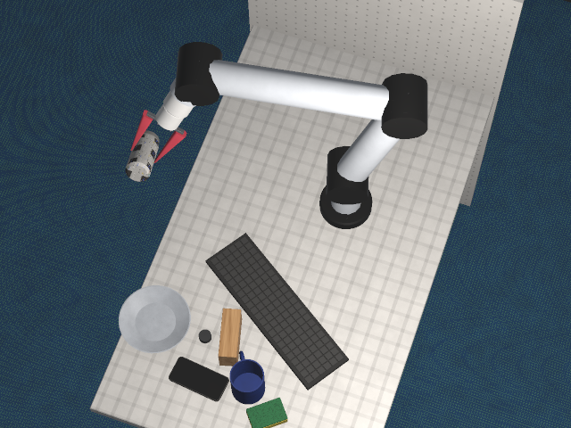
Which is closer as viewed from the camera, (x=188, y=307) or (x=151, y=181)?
(x=188, y=307)

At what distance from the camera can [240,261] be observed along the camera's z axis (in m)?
3.622

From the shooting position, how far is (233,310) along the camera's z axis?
350.7cm

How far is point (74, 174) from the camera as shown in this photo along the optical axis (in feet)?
14.876

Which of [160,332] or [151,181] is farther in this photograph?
[151,181]

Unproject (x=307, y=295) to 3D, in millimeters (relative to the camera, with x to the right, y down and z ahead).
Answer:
(56, 209, 3600)

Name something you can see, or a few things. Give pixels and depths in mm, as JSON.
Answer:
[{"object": "mug", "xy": [247, 381], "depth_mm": 3502}, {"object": "phone", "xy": [198, 379], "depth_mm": 3501}]

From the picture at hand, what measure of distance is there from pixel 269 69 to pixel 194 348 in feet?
2.490

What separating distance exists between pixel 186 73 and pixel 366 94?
42.1cm

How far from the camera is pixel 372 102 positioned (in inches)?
125.04

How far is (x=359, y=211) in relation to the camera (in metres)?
3.657

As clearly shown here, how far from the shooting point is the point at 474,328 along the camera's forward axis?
430.2 cm

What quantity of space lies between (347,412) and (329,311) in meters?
0.268

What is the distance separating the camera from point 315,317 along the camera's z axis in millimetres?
3561

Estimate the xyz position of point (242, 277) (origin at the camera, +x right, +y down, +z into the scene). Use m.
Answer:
(-0.111, 0.164, 3.607)

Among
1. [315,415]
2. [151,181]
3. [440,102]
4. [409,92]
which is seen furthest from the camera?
[151,181]

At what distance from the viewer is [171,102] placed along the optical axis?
333.5cm

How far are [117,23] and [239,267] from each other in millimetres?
1465
